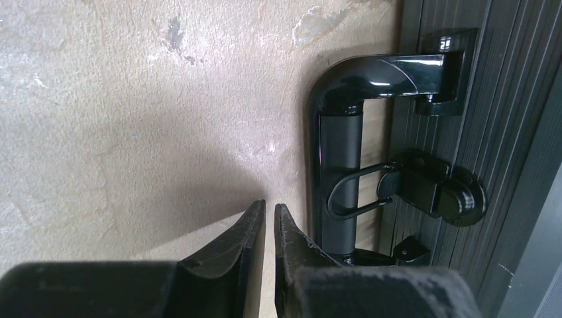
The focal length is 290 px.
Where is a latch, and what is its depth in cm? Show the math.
Pixel: (439, 188)
Endpoints: (335, 182), (484, 190)
Span in the image = √((484 − 335)² + (190 − 182)²) = 149 px
Actual span ≈ 6.9 cm
Depth = focal length × actual span / span in the image = 290 × 6.9 / 149 = 13.4 cm
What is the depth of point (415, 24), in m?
0.141
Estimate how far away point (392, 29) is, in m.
0.159
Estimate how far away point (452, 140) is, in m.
0.140
